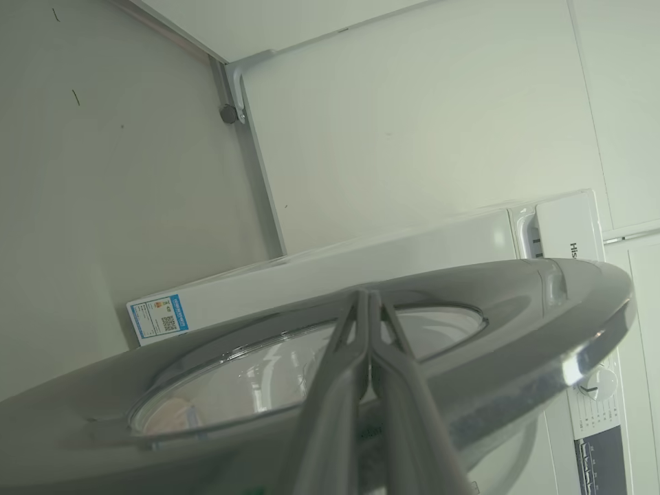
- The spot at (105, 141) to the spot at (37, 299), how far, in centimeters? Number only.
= 33.2
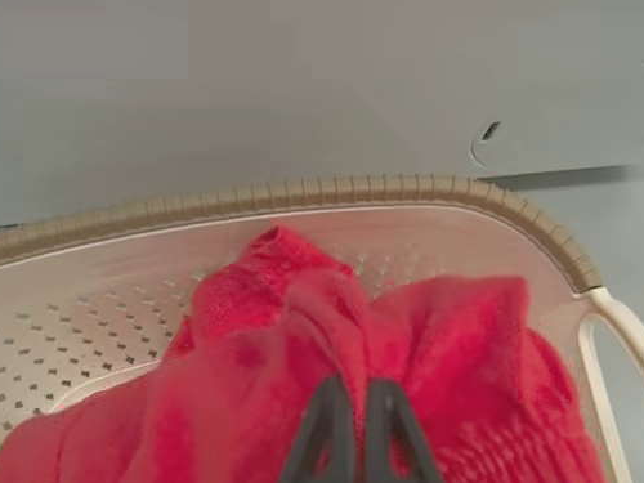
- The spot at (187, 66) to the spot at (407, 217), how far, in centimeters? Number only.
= 9.6
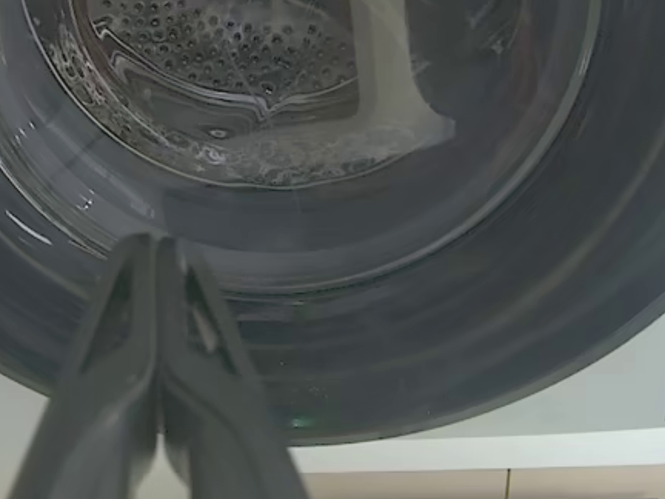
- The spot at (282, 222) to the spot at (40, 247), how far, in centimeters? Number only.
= 13.1
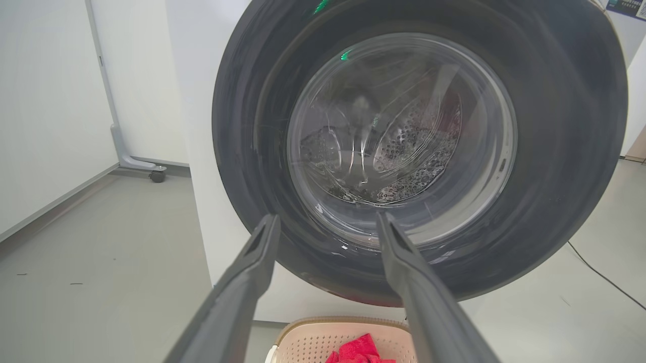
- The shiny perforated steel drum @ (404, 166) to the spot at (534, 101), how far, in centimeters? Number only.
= 17.8
